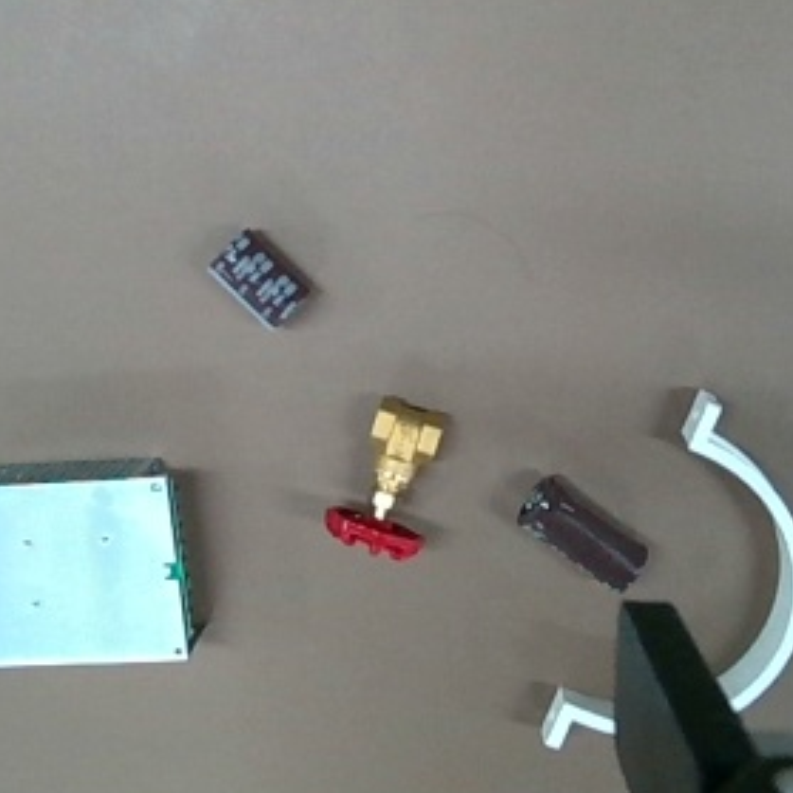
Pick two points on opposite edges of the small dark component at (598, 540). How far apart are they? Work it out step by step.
Physical span: about 6.7 cm
Edge pixels: (529, 493), (642, 570)
Span in pixels = sqrt((642 - 529)^2 + (570 - 493)^2) = 137 px
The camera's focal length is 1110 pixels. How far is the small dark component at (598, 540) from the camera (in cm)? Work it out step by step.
Depth = focal length * physical span / span in pixels = 1110 * 6.7 / 137 = 54.3 cm
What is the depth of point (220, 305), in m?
0.58
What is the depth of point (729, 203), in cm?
54.5
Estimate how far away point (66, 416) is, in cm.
59.5
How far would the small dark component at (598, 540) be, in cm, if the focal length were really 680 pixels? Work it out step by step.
Depth = focal length * physical span / span in pixels = 680 * 6.7 / 137 = 33.3 cm
